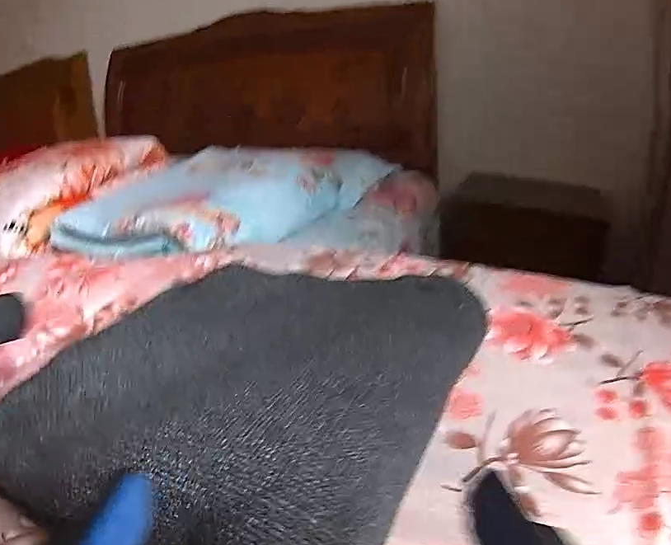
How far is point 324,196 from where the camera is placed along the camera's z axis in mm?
1234

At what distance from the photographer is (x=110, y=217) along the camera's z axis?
39.30 inches

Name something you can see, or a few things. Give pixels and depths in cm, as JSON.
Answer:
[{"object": "cloth", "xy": [245, 421], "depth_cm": 19.3}]

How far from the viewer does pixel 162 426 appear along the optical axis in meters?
0.19

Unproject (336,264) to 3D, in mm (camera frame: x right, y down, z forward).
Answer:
(1, -8, 495)

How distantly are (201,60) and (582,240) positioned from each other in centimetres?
154.6

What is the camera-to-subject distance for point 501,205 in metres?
1.43

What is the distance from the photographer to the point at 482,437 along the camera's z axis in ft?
0.92

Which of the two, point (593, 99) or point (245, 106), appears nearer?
point (593, 99)

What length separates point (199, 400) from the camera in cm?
20.5

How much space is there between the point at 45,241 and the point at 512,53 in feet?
5.01

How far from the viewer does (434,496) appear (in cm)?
24.3

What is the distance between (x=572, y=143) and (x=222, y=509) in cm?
172.3

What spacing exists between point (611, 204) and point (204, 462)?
175.4cm

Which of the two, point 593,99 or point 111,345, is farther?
point 593,99

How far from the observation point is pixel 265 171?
1.17 m

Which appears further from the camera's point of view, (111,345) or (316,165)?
(316,165)

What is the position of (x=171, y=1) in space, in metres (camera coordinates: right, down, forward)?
(-0.686, -1.205, 1.903)
